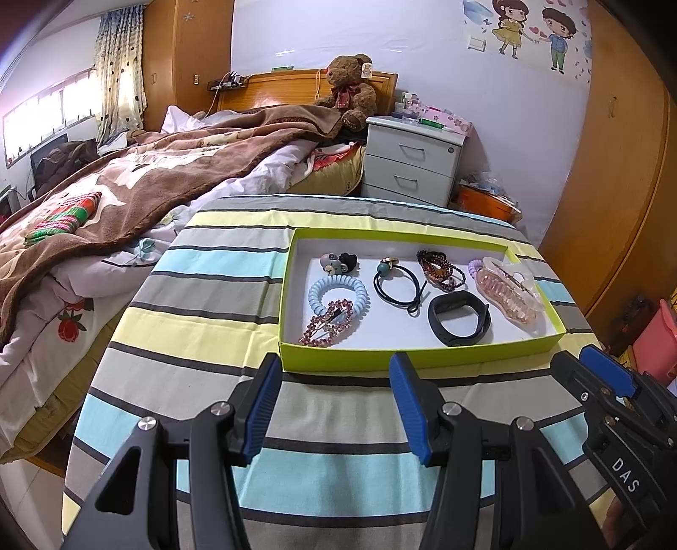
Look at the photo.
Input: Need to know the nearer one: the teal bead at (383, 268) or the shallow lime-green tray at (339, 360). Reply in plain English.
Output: In this photo, of the teal bead at (383, 268) and the shallow lime-green tray at (339, 360), the one closer to the camera is the shallow lime-green tray.
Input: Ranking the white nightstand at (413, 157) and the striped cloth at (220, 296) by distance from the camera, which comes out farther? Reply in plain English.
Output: Of the white nightstand at (413, 157) and the striped cloth at (220, 296), the more distant from the viewpoint is the white nightstand.
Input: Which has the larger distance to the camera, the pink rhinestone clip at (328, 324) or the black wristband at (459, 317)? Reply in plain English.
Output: Of the pair the pink rhinestone clip at (328, 324) and the black wristband at (459, 317), the one farther out is the black wristband.
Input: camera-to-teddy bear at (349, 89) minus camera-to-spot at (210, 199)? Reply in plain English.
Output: The teddy bear at (349, 89) is more remote from the camera than the spot at (210, 199) by 446 millimeters.
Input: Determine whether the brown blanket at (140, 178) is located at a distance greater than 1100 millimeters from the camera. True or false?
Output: False.
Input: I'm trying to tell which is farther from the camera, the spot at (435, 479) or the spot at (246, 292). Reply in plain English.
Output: Measured from the camera, the farther of the spot at (435, 479) and the spot at (246, 292) is the spot at (246, 292).
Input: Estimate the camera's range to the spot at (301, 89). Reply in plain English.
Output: The spot at (301, 89) has a depth from the camera of 1273 millimeters.
